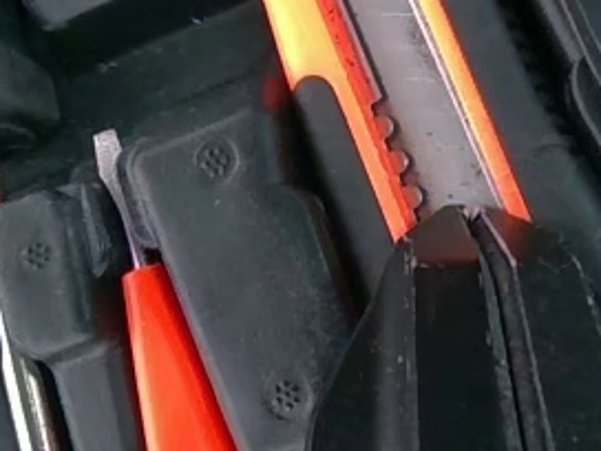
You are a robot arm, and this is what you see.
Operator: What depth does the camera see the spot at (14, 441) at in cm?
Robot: 11.7 cm
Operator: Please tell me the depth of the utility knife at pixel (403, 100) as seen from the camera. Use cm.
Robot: 10.4 cm
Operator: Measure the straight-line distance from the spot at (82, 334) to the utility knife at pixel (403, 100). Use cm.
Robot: 4.8 cm
